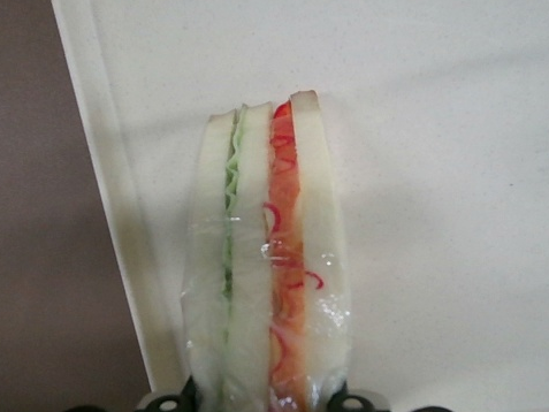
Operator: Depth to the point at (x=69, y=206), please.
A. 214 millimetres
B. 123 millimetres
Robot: A. 214 millimetres
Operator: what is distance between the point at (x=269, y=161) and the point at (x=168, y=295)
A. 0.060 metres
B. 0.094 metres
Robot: B. 0.094 metres
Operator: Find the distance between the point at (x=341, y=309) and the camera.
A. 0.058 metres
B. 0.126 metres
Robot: B. 0.126 metres
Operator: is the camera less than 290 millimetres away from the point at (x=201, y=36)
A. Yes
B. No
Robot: A. Yes
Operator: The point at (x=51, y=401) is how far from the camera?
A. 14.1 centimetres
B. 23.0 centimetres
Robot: B. 23.0 centimetres
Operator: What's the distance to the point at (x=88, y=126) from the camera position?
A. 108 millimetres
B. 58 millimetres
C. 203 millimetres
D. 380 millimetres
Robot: C. 203 millimetres
